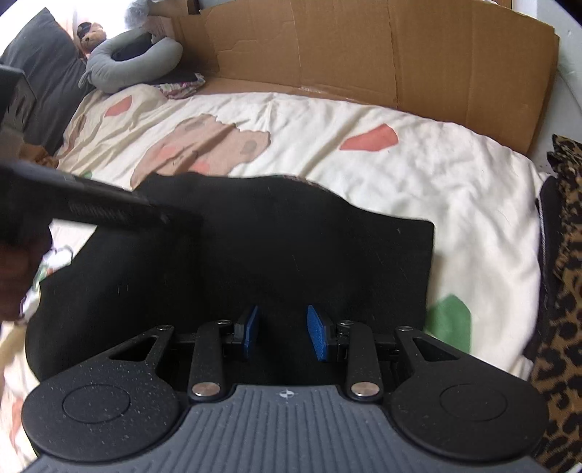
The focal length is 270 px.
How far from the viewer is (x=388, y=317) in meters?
0.159

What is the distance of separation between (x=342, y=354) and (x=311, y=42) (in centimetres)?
51.4

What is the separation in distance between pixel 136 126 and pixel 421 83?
1.800ft

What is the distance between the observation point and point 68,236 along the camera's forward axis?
1.002ft

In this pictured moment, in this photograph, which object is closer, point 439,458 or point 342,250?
point 439,458

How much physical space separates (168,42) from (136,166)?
457 mm

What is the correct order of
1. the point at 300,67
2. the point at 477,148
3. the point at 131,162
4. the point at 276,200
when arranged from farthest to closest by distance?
the point at 300,67, the point at 131,162, the point at 477,148, the point at 276,200

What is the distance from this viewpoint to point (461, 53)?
0.227m

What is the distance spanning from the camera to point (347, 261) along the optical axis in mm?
180

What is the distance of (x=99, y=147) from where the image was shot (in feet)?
1.432

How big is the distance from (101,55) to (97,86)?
0.340ft

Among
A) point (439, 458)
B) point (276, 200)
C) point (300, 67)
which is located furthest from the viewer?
point (300, 67)

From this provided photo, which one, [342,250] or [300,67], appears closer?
[342,250]

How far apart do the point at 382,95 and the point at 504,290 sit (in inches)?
14.13

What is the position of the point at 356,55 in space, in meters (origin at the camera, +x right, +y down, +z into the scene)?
(0.111, -0.318, 0.353)

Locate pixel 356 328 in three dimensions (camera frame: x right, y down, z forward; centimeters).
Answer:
(2.4, 2.8, 9.2)

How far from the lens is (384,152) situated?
29.1 cm

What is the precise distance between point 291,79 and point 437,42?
329mm

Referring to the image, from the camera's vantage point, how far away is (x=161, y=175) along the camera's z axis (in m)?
0.293

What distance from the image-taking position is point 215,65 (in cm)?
60.6

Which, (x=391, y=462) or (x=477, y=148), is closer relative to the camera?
(x=391, y=462)

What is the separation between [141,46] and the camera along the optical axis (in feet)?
1.706

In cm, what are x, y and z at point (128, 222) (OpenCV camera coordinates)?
(-8.6, -1.4, 12.6)
